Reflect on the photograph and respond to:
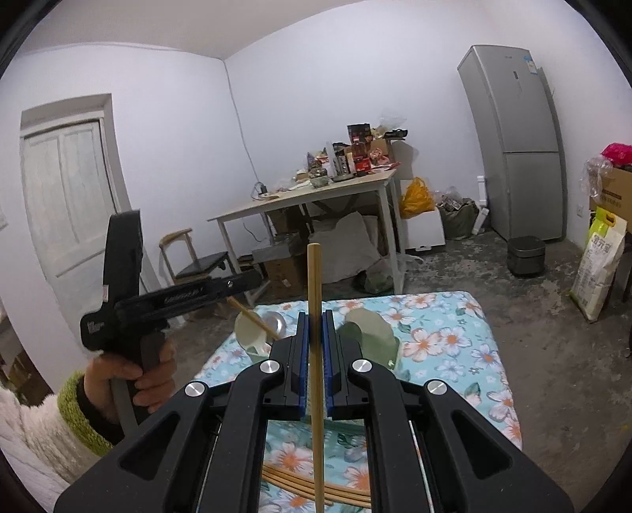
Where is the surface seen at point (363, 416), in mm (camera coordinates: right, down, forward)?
(16, 50, 65)

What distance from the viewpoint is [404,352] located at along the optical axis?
36.2cm

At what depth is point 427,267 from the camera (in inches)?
64.55

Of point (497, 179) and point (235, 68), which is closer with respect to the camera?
point (497, 179)

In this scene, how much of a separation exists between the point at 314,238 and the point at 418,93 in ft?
5.71

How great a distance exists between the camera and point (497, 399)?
0.22 m

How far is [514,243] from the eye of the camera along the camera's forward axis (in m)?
1.17

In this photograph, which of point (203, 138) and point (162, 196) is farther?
point (203, 138)

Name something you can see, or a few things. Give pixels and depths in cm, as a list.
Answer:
- upright chopstick (315, 316): 11.7 cm

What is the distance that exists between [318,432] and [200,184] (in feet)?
7.78

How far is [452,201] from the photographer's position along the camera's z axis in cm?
183.8

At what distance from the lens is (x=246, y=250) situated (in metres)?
2.47

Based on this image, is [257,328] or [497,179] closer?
[257,328]

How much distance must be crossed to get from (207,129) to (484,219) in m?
2.90

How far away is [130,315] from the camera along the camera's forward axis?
0.13m

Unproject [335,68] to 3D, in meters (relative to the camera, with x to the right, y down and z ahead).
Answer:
(0.235, -1.989, 1.924)

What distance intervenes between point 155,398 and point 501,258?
1.98 metres

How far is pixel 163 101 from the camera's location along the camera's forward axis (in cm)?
158.6
